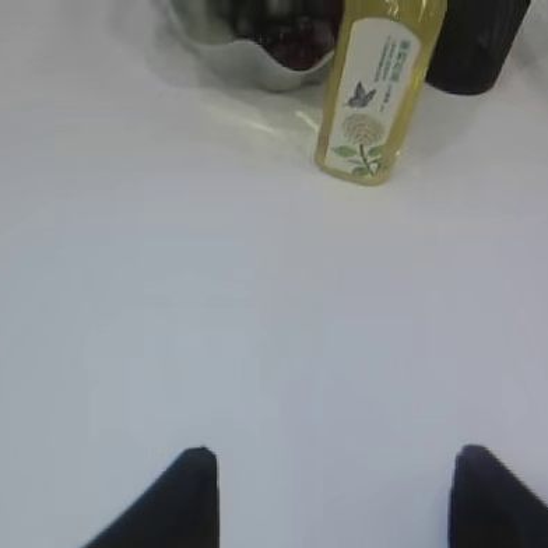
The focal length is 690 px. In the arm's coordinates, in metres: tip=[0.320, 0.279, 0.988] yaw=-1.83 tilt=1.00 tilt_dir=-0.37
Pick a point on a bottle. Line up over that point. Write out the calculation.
Bottle: at (386, 35)
Spot straight below the gripper: below the image
Offset right in the image ~ 0.053 m
Offset up in the image ~ 0.330 m
Image right, in the arm's axes = (cos(yaw), sin(yaw)) = (cos(-1.83), sin(-1.83)) = (-0.256, -0.967)
Image up, in the arm's axes = (-sin(yaw), cos(yaw)) = (0.967, -0.256)
Move = offset right * image right + offset up * image up = 0.053 * (-0.256, -0.967) + 0.330 * (0.967, -0.256) = (0.306, -0.136) m
New position = tip + move = (0.320, 0.279) + (0.306, -0.136) = (0.626, 0.143) m
Length of the move = sqrt(0.306**2 + (-0.136)**2) = 0.335 m
Lined up already (within 0.02 m)? 0.335 >= 0.02, so no
